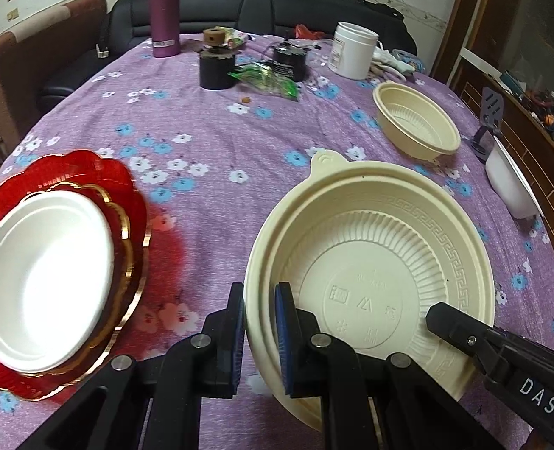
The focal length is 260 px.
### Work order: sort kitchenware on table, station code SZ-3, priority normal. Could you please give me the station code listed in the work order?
SZ-3

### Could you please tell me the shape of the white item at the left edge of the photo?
Round

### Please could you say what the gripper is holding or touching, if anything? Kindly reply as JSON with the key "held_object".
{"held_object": "large cream plastic bowl"}

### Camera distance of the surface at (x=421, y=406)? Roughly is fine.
5 centimetres

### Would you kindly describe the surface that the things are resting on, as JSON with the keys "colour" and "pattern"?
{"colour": "purple", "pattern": "white and blue flowers"}

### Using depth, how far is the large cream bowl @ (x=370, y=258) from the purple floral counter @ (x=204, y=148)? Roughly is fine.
20 centimetres

